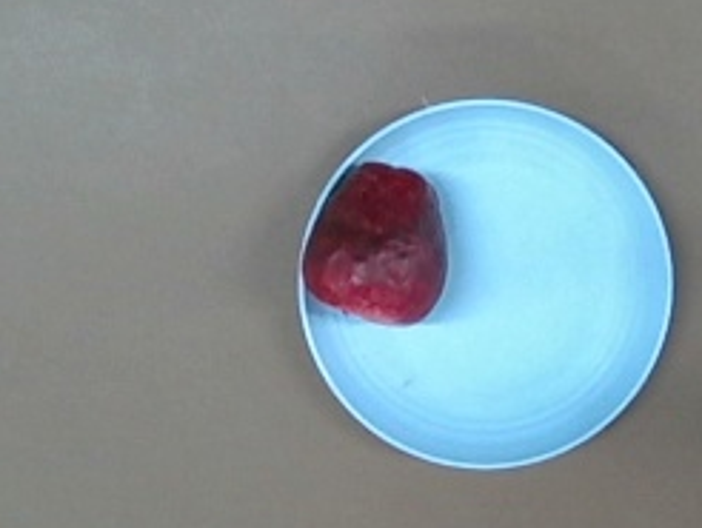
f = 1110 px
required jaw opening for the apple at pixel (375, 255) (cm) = 7
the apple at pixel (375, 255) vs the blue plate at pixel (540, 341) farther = blue plate
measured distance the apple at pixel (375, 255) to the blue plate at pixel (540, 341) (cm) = 13
